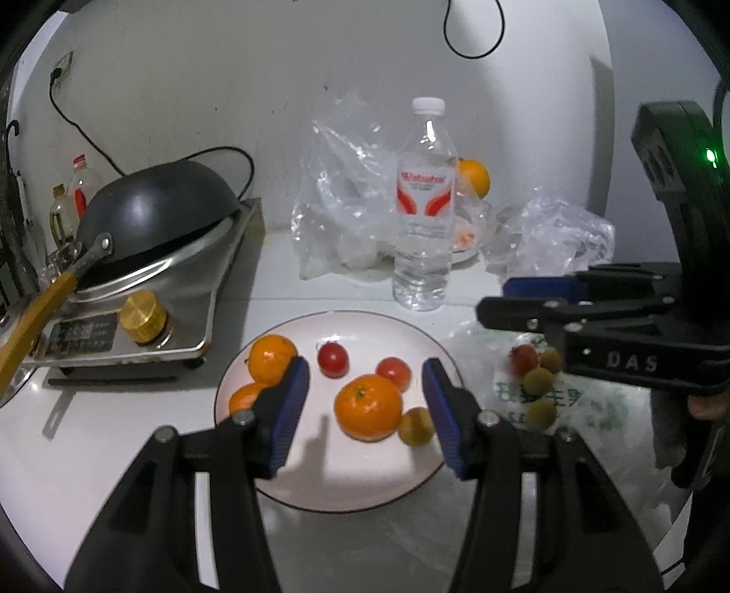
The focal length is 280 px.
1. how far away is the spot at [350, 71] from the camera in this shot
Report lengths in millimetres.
427 mm
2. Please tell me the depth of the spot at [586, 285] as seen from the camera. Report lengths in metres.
0.126 m
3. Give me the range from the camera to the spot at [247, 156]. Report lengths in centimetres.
48.0 cm
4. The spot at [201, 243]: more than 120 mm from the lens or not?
yes
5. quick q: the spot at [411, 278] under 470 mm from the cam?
yes
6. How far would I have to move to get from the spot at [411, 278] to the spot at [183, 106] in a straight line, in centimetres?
56.7 cm
